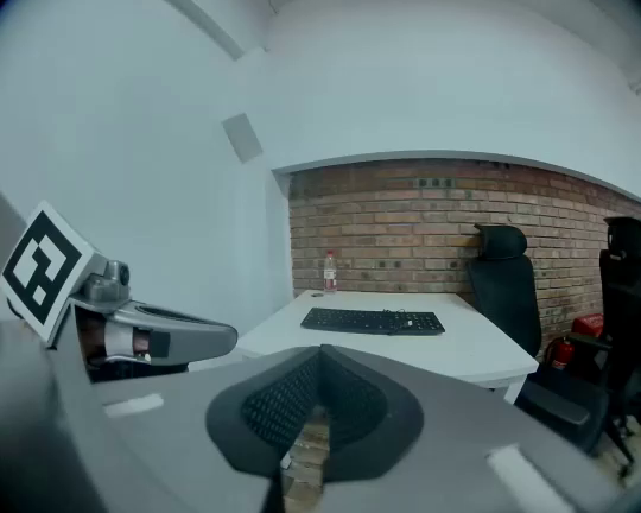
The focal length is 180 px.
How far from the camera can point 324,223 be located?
966 millimetres

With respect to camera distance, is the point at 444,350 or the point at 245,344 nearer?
the point at 444,350

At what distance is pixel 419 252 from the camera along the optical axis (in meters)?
0.825

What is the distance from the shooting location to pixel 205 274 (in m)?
0.668

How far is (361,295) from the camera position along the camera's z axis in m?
0.883

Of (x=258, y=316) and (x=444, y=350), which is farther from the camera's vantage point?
(x=258, y=316)

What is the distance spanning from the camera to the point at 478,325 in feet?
1.468

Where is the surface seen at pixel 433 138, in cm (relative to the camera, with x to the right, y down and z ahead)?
(48.8, -51.5, 62.4)

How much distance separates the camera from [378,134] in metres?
0.692

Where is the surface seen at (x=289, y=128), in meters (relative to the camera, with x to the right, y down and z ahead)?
(-0.159, -0.642, 0.796)

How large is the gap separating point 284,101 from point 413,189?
0.813 m

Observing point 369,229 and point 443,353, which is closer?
point 443,353

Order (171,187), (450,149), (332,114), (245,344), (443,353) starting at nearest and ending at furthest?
1. (443,353)
2. (245,344)
3. (171,187)
4. (450,149)
5. (332,114)

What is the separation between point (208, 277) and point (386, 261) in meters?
0.825

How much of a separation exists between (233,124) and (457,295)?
4.534 ft

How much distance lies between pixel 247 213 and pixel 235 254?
0.218 m

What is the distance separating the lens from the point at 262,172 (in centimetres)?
82.7

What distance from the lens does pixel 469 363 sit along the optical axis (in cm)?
30.3

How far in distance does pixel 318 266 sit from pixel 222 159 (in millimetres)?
726

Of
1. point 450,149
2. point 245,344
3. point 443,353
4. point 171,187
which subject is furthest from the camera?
point 450,149

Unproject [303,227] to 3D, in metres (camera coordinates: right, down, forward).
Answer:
(-0.097, -0.164, 1.005)

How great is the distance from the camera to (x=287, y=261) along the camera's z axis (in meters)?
1.019

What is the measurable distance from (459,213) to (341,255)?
2.122 ft
